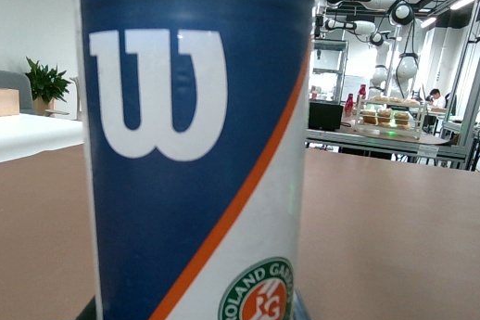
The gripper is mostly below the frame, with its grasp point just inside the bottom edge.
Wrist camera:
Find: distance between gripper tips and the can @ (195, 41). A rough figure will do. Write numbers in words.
thirteen centimetres
